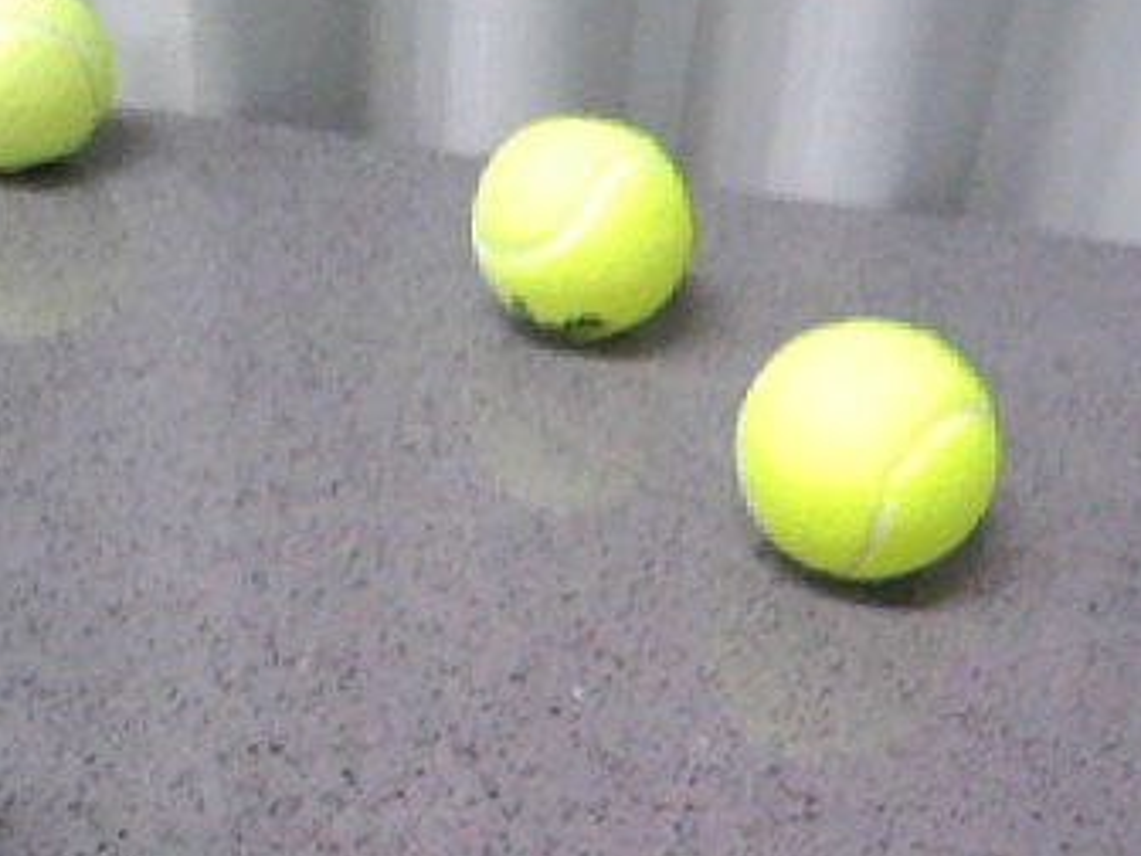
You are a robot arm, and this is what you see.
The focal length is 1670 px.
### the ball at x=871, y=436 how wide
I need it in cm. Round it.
6cm wide.

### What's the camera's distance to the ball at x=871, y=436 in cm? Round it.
It's about 40cm away.

